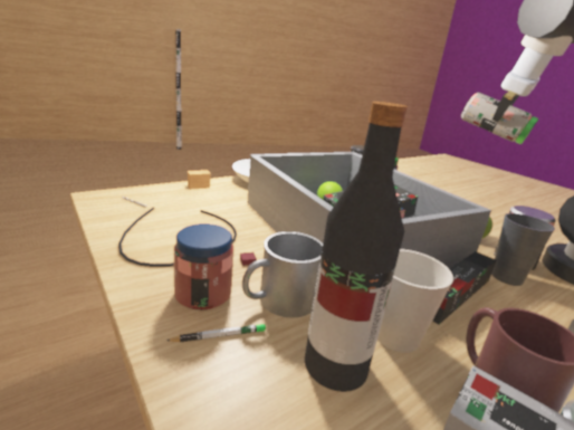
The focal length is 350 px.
Guess how far the bottle seen at (x=357, y=261) is from the lens. Roughly is fine. Tell me briefly.
Roughly 328 mm from the viewpoint.
What's the depth to pixel (x=189, y=374)? Roughly is fine. Tell me briefly.
Depth: 389 mm.
depth check: the pencil seen at (x=218, y=333) vs pixel (x=520, y=353), which is farther
Answer in a sentence.
That's the pencil seen at (x=218, y=333).
